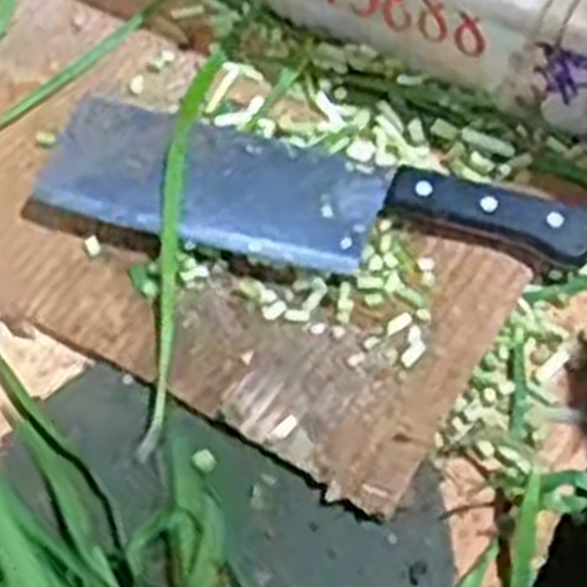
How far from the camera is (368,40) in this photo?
630 mm

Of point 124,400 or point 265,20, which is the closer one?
point 124,400

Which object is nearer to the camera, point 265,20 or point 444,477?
point 444,477

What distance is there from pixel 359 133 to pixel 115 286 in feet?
0.49

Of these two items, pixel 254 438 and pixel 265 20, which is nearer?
pixel 254 438

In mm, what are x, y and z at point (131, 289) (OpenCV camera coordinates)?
(-78, -2, 565)

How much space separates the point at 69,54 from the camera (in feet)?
2.12

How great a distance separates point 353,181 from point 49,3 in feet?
0.74

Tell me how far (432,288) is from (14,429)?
0.20m

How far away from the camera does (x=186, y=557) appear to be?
489mm

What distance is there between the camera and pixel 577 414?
1.723 feet

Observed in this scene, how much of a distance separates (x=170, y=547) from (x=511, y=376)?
170 millimetres

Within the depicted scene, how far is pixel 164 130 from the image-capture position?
0.59 meters

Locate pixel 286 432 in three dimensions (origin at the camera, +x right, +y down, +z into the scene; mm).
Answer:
(-3, 60, 517)

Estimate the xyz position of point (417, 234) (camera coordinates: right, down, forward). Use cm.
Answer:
(6.0, -2.9, 56.4)

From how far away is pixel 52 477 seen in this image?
1.723ft

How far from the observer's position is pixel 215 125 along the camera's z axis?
23.47 inches

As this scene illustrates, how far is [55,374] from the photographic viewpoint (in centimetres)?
55.5

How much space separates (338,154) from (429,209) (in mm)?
59

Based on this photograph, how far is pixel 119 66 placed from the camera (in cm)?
63.4

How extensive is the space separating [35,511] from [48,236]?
14.4 cm
